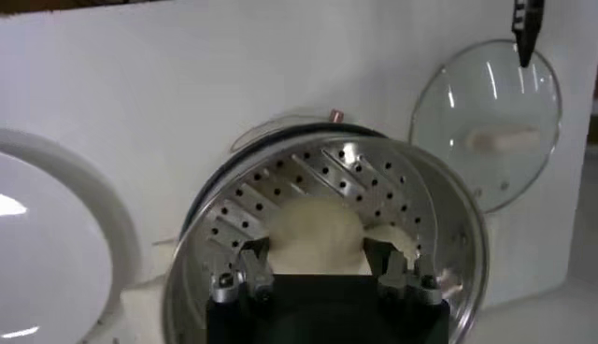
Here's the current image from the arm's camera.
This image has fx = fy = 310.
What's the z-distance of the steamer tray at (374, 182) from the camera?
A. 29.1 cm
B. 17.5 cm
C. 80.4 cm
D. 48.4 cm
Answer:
A
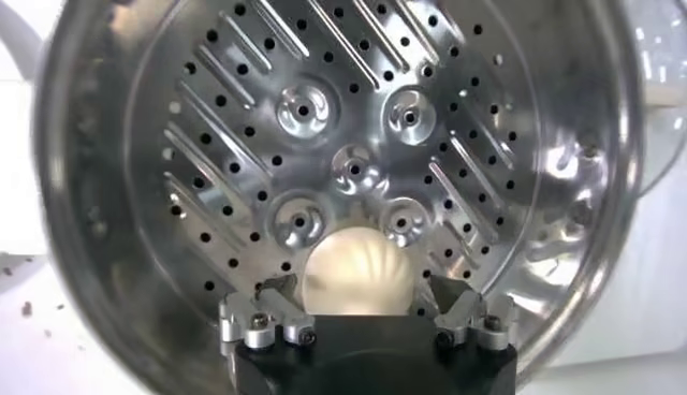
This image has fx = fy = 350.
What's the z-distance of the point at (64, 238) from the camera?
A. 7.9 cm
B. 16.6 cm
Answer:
B
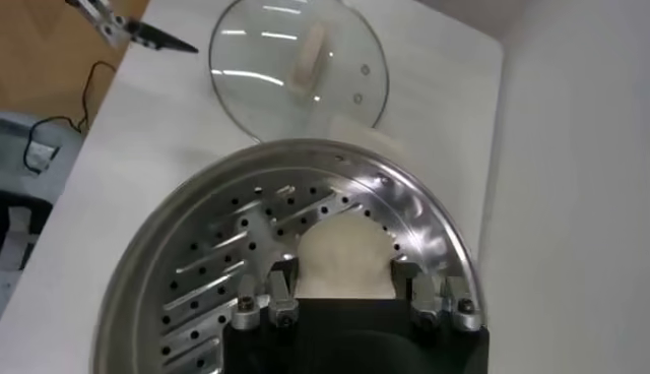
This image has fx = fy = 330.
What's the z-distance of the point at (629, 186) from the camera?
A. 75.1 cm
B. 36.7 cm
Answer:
B
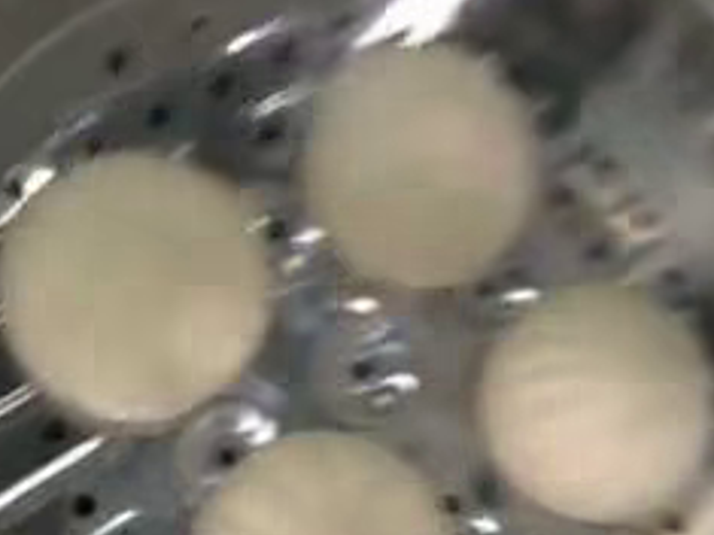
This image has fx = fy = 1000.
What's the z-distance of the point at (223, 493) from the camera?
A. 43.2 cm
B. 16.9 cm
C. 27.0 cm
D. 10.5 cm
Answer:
C
